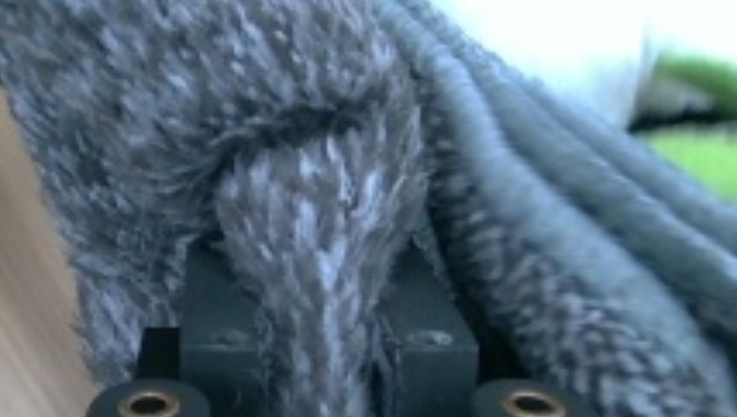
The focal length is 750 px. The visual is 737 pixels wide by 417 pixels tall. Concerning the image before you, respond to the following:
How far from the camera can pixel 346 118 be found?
87 mm

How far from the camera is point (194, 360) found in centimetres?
7.4

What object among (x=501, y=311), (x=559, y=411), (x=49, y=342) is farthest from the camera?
(x=49, y=342)

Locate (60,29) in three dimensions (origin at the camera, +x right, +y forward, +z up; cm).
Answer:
(-3.5, 8.2, 2.1)

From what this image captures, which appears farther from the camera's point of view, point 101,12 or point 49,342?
point 49,342

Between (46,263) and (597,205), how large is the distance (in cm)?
16.6

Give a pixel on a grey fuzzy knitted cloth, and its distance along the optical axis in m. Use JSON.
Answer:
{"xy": [198, 22], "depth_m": 0.082}

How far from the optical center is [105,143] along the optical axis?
8.6 cm

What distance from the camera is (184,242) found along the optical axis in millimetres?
93

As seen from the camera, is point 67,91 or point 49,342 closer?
point 67,91

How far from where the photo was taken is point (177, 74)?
0.08 m

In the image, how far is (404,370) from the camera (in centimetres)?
7.7

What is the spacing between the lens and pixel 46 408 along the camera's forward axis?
189 mm

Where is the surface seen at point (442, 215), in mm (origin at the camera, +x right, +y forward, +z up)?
(9, 103, -1)

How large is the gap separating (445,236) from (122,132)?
4.4 cm

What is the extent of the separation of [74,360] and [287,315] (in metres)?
0.14

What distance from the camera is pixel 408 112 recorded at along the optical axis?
0.09 metres

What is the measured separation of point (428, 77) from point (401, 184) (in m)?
0.02
